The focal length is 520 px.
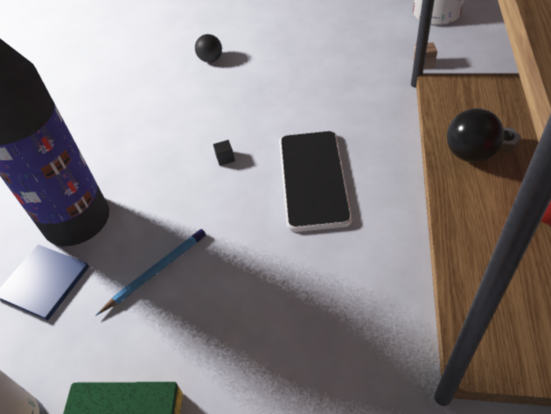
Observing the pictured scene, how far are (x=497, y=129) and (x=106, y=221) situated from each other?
0.423 metres

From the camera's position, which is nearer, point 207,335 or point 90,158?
point 207,335

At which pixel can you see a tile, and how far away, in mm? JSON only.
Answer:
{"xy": [42, 282], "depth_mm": 526}

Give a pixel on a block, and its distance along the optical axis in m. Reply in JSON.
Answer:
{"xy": [224, 152], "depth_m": 0.603}

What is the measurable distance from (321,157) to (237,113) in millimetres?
141

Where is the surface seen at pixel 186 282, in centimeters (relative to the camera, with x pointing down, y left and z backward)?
(7.5, 8.8, -51.9)

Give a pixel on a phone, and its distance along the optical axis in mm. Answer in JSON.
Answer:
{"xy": [314, 182], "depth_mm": 577}

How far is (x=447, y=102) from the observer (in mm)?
626

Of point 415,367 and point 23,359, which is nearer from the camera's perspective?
point 415,367

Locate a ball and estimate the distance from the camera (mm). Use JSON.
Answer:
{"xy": [475, 135], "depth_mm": 521}

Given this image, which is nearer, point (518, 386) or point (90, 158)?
point (518, 386)

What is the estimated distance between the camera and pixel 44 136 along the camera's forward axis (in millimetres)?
461

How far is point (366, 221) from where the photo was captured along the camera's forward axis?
0.547m

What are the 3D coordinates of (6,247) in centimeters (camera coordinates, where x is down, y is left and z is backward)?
(4.4, 29.2, -56.8)

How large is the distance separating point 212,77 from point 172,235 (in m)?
0.271

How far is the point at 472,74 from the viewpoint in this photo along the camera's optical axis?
2.147 feet

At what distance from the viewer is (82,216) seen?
0.540 meters

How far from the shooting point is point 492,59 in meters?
0.698

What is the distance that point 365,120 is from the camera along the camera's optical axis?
0.645m

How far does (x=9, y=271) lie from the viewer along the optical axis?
547mm

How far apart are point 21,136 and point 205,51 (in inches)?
13.32
